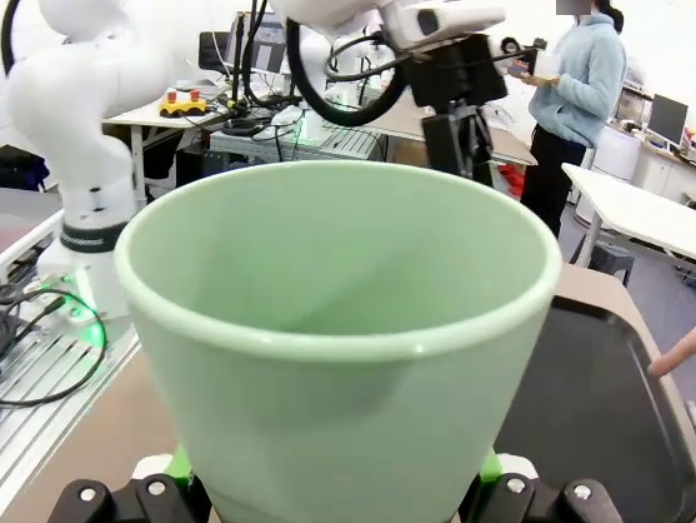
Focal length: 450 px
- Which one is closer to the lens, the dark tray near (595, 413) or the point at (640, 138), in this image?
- Should be the dark tray near (595, 413).
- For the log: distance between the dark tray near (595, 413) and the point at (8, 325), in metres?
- 0.754 m
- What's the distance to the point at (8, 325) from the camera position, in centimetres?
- It's about 51.2 cm away.
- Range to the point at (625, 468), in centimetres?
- It's 32.6 cm away.
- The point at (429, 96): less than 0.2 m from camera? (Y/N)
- N.
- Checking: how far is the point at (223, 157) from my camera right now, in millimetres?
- It's 1706 mm away.
